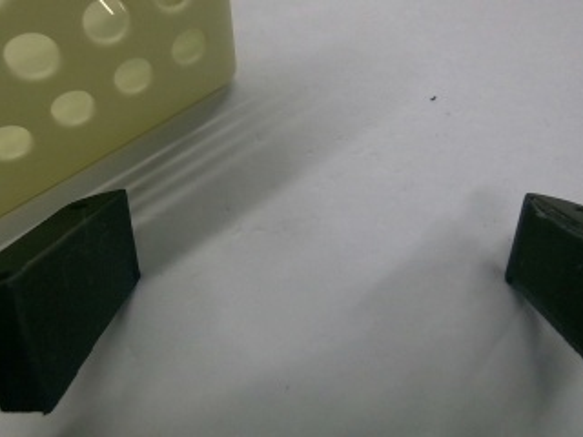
[INFO] depth reading for the spot at pixel column 146, row 244: 100 millimetres
[INFO] farther item, the spot at pixel column 221, row 40 vs the spot at pixel column 61, row 51: The spot at pixel column 221, row 40
[INFO] the spot at pixel column 61, row 345 depth value: 65 millimetres
[INFO] the spot at pixel column 454, row 345 observed depth: 90 millimetres
[INFO] the spot at pixel column 418, row 332 camera depth: 91 millimetres
[INFO] depth to the spot at pixel column 117, row 257: 80 millimetres
